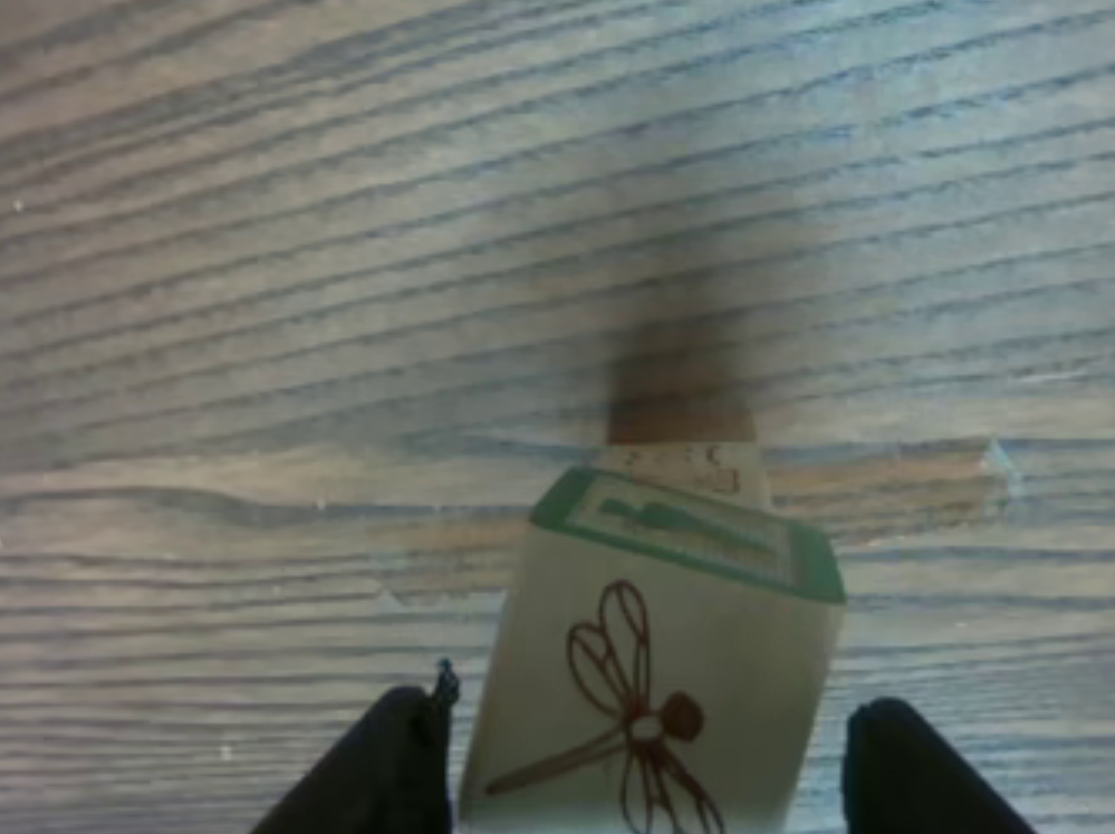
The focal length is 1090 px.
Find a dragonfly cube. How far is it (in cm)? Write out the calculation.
Location: (674, 597)
Edge pixels: (498, 646), (812, 728)
Size in pixels = √((812 - 498)² + (728 - 646)²) = 325 px
Actual size ≈ 2.8 cm
Distance from the camera = focal length · actual size / size in pixels = 1090 · 2.8 / 325 = 9.4 cm
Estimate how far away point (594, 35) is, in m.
0.208
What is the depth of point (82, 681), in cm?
22.9
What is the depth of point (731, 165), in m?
0.209
